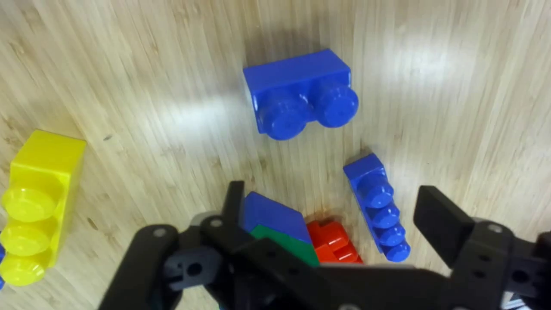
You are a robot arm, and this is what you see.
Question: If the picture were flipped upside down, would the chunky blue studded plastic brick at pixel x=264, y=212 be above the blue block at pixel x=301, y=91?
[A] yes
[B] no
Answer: [A]

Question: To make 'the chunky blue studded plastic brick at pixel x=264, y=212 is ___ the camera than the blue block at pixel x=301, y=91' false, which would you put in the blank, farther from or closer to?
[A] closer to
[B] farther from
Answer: [A]

